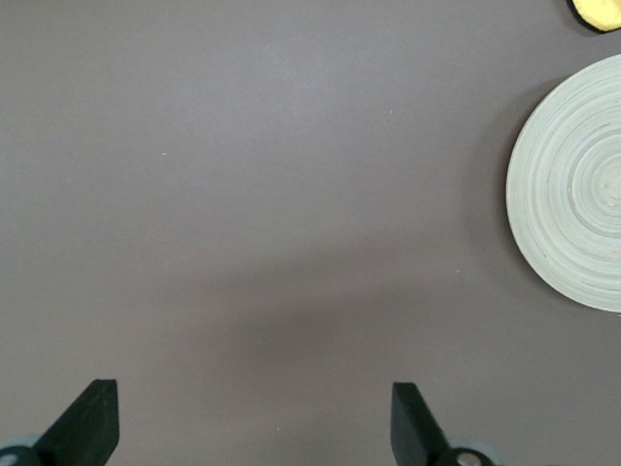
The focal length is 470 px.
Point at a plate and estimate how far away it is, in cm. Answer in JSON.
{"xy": [586, 168], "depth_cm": 54.3}
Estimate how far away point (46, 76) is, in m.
0.565
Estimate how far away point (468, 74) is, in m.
0.546
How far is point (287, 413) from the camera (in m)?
0.610
